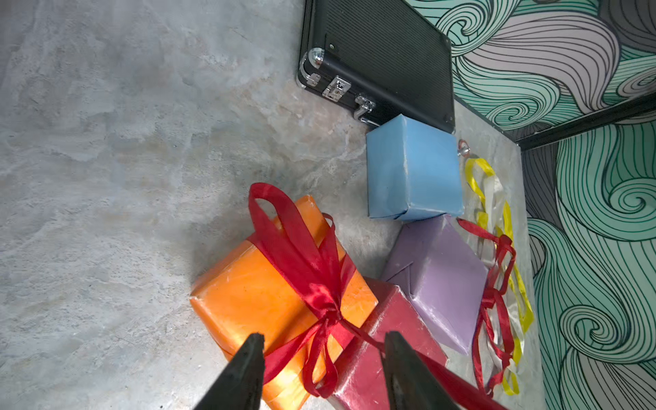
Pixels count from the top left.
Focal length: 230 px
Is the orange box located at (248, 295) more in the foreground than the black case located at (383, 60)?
yep

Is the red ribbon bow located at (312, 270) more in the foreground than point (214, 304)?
nope

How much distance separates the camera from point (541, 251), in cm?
I'd say 67.0 centimeters.

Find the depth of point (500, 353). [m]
About 0.461 meters.

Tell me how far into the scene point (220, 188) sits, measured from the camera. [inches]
It's 10.5 inches away.

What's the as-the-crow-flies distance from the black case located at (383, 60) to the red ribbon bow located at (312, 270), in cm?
It comes to 31.3 centimeters.

